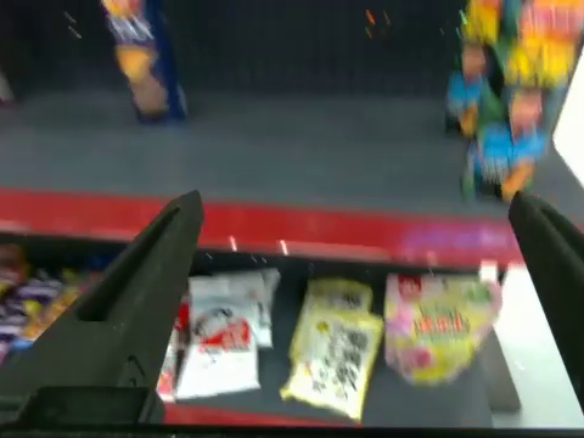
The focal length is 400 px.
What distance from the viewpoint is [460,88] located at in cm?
42.8

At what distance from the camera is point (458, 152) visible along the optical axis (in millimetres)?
440

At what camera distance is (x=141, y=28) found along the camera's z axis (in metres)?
0.46

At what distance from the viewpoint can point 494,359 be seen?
48.23 inches

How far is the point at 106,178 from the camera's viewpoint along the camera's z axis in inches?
17.09

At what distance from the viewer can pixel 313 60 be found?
590 millimetres

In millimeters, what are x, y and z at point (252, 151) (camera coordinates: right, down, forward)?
(-44, -78, 470)

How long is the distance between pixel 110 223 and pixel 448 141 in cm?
38.1

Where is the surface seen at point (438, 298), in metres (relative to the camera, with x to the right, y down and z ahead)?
(0.219, 0.119, 0.578)

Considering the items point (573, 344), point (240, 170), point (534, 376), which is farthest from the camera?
point (534, 376)

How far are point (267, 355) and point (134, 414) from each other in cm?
69.3

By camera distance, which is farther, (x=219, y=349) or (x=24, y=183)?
(x=219, y=349)

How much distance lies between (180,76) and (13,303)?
0.60 meters

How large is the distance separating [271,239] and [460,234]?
171mm

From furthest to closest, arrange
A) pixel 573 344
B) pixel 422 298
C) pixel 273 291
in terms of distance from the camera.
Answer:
pixel 273 291 → pixel 422 298 → pixel 573 344

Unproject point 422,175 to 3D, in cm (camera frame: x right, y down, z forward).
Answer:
(13.6, -4.4, 40.4)

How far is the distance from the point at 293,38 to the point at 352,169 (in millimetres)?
270

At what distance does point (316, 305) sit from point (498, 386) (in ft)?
2.52

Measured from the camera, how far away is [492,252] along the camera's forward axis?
34.3 centimetres

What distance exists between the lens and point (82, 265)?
923 mm

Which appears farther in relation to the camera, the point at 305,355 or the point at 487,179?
the point at 305,355

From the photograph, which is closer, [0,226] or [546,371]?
[0,226]

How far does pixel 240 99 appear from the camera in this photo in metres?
0.63
